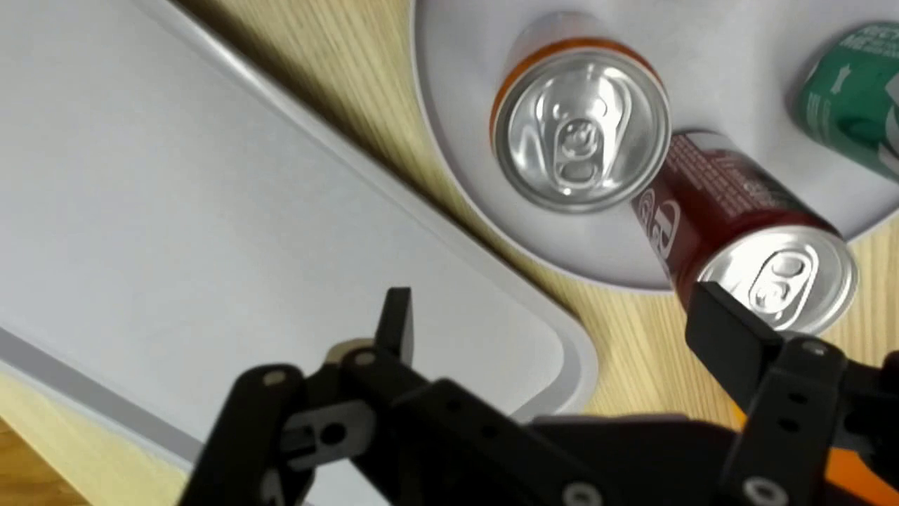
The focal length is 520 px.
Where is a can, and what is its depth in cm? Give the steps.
Location: (579, 114)
Edges: (553, 210), (608, 37)
Size in pixels = √((608 - 553)² + (210 - 37)²) = 182 px
Physical size ≈ 5.8 cm
Depth = focal length · physical size / size in pixels = 520 · 5.8 / 182 = 16.6 cm
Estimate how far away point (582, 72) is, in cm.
16.3
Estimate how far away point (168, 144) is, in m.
0.287
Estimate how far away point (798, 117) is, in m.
0.246
